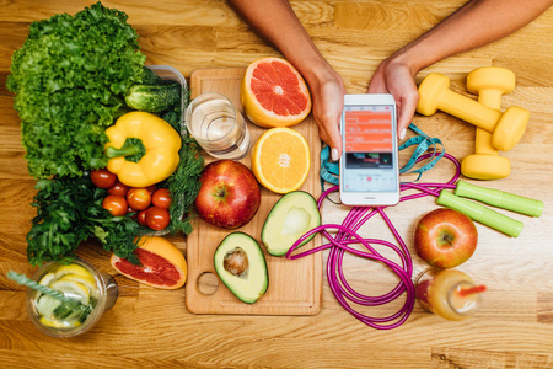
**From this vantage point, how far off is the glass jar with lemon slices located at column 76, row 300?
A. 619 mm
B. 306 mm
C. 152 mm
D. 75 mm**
A

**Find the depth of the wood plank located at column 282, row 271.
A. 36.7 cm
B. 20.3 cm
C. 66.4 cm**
C

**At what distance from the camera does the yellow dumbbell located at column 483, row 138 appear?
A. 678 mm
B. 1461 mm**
A

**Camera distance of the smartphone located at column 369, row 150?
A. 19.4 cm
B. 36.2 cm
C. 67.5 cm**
C

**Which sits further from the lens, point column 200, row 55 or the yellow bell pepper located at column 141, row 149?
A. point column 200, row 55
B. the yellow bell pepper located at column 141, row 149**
A

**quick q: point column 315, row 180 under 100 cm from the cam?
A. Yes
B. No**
A

